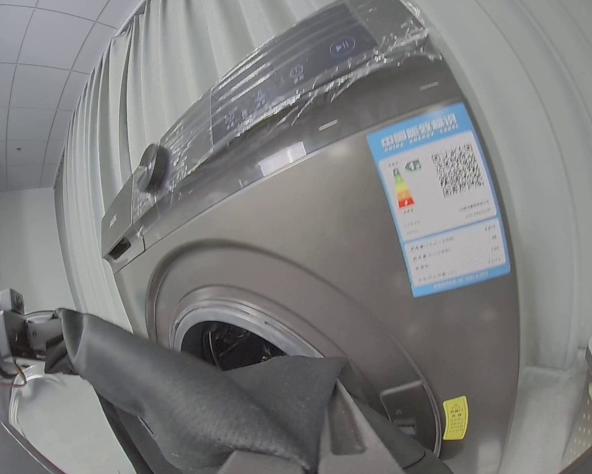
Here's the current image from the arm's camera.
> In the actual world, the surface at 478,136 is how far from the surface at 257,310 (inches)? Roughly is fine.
9 inches
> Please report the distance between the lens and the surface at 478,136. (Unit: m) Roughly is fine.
0.10 metres
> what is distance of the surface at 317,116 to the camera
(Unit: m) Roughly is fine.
0.15 metres
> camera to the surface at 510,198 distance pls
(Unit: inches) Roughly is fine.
4 inches
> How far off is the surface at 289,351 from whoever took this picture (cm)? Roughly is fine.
19 centimetres
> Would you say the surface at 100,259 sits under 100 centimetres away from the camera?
no
